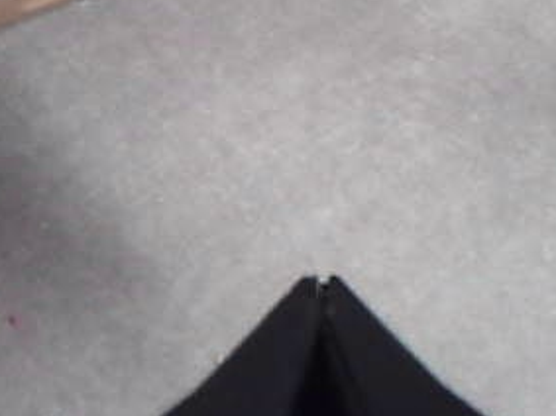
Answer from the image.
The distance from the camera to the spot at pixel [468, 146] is 37.1cm.
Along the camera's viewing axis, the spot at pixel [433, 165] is 36.4cm out.
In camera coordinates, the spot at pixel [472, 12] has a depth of 39.6cm.
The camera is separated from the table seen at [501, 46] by 39.2cm.
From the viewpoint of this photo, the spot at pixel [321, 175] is 35.2cm away.
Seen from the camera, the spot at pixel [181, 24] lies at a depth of 36.3cm.
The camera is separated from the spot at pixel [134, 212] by 33.2cm.
